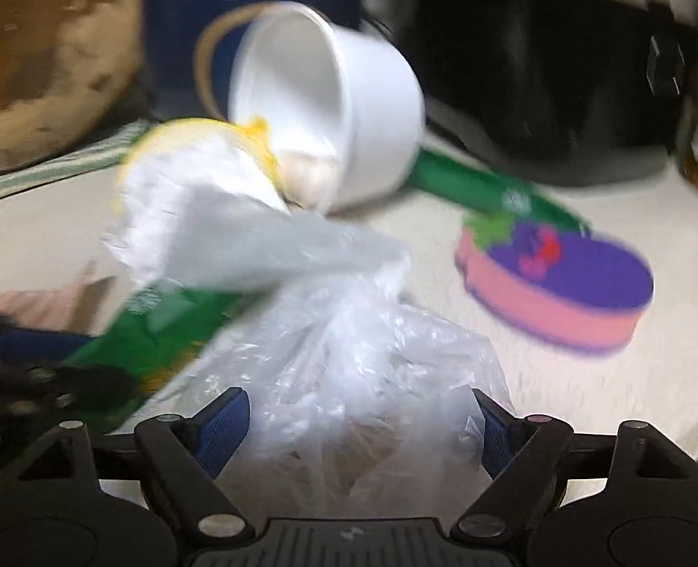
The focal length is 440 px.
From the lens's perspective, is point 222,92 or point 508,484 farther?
point 222,92

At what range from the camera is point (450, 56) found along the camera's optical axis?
34.7 cm

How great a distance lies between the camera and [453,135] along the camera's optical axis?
42.3 cm

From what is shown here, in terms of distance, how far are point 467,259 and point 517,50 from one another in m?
0.179

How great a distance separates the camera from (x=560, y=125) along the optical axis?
295mm

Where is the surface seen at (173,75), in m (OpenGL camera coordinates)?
(-0.148, 0.175, -0.322)

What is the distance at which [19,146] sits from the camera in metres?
0.410

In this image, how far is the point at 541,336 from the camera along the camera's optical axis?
20.6 centimetres

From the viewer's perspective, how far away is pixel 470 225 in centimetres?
23.7

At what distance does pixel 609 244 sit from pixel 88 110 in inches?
20.64

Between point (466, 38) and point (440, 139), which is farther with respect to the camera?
point (440, 139)

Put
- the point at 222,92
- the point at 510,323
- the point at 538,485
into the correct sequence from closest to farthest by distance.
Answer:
the point at 538,485, the point at 510,323, the point at 222,92

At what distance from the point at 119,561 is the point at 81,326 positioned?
22.1cm

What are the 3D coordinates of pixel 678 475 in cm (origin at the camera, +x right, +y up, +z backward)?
(6.5, -3.8, -6.3)

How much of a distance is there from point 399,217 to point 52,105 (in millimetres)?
429

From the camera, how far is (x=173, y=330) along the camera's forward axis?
18.6 centimetres

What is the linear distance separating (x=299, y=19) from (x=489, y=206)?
0.582 feet

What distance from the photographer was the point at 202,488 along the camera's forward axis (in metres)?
0.064

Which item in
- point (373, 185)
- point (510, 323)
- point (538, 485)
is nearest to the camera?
point (538, 485)

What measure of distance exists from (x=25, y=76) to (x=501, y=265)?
54.8 centimetres

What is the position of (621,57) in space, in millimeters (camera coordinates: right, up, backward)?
(199, 167, -249)

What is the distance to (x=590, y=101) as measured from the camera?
27.7 cm

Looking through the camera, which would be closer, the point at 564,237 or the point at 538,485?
the point at 538,485
